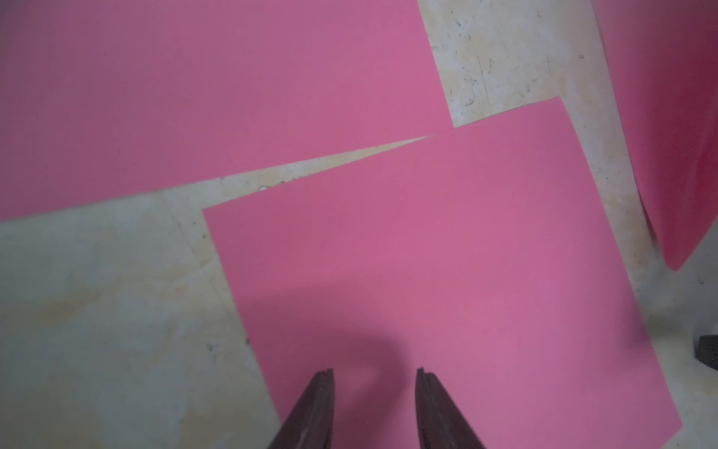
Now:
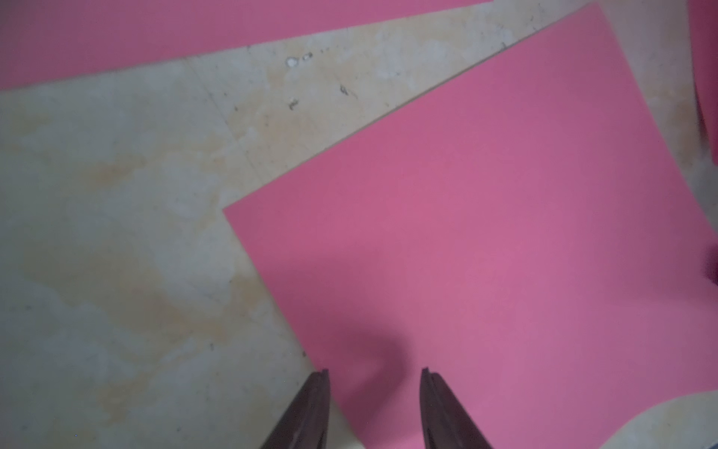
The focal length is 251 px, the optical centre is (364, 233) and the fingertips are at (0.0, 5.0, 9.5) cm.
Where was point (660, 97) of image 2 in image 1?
[611, 204]
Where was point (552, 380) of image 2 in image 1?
out of view
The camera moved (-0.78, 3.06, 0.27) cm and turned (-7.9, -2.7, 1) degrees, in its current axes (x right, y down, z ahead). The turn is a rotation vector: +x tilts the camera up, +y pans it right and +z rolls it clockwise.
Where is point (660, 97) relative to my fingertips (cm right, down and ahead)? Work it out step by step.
Same point in image 1: (611, 204)
Lens distortion: small, but non-square pixels can throw off triangulation
Estimated depth: about 13.0 cm
Right of the camera: about 15.4 cm
Down from the camera: about -6.7 cm
Offset = (right, down, depth) - fingertips = (15.4, -6.7, 13.0) - (0.0, 5.0, 9.5) = (15.4, -11.7, 3.5) cm
Would the fingertips close on that exact spot? no
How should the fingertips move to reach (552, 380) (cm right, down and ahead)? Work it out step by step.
Same point in image 1: out of view, so can't triangulate
Estimated depth: about 12.1 cm
Right of the camera: about 9.0 cm
Down from the camera: about 6.6 cm
Offset = (right, down, depth) - fingertips = (9.0, 6.6, 12.1) - (0.0, 5.0, 9.5) = (9.0, 1.6, 2.6) cm
Would the fingertips close on that exact spot? no
